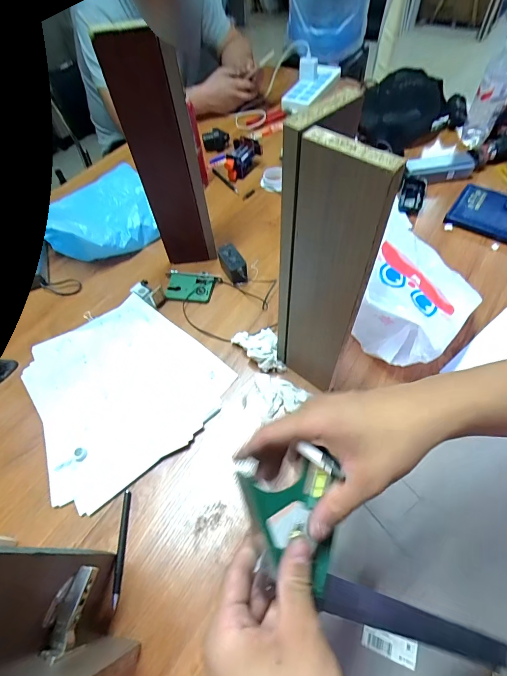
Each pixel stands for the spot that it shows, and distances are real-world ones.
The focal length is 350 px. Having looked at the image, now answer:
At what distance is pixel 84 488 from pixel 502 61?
4.003ft

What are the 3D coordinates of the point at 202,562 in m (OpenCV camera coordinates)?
(-0.067, 0.295, 0.455)

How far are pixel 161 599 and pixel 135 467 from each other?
17.2 centimetres

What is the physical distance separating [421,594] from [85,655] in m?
0.379

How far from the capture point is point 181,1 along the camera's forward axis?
1.044 metres

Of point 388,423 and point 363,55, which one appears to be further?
point 363,55

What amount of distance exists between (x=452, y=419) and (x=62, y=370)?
611mm

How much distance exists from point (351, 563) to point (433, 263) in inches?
18.79

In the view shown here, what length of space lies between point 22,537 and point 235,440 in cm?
32.2

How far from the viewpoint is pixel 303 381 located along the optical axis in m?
0.593

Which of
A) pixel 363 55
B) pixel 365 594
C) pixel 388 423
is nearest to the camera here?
pixel 388 423

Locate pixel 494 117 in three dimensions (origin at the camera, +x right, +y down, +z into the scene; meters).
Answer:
(0.604, -0.554, 0.866)

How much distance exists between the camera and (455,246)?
0.730 meters

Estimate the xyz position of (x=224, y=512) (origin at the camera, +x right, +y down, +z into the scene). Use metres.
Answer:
(-0.041, 0.247, 0.489)

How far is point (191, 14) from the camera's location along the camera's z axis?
3.545 feet

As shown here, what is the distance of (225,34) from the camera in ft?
3.765

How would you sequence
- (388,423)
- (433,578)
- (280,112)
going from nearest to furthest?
(388,423) < (433,578) < (280,112)

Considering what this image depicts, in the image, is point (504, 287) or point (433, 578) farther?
point (504, 287)

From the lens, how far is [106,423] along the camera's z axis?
56.2 cm

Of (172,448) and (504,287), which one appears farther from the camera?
(504,287)

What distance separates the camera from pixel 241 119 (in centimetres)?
104.0

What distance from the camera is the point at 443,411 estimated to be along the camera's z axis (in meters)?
0.237

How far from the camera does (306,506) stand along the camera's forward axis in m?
0.275
